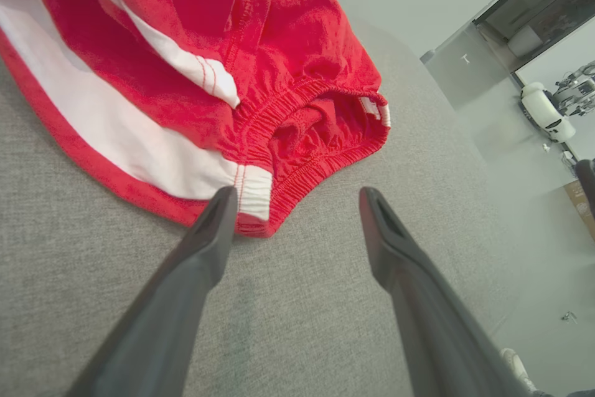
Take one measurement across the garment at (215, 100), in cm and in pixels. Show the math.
Real size ≈ 22.8 cm
Opposite edges: (28, 100), (385, 100)
Size in the image = 385 − 28 = 357 px
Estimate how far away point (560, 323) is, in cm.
133.4
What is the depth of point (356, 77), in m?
0.27
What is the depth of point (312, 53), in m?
0.23
